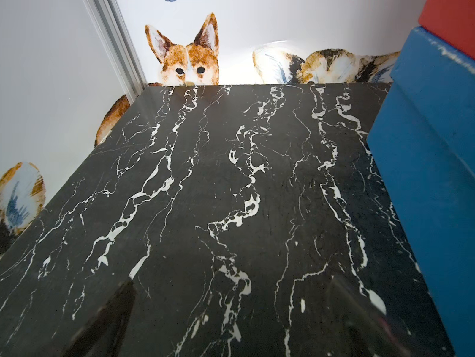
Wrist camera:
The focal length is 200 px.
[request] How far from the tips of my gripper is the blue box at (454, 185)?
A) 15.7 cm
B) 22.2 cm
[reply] A
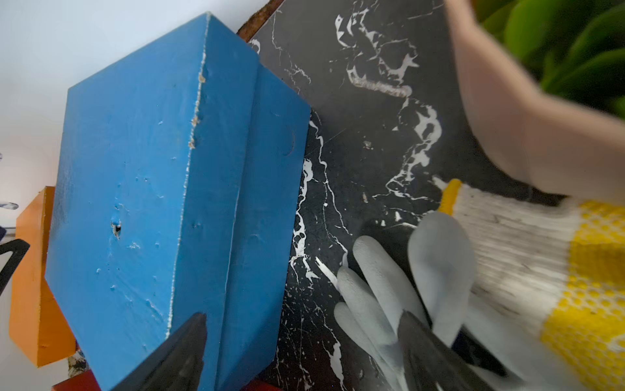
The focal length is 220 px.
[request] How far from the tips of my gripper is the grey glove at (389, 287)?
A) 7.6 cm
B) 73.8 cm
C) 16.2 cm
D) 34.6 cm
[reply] A
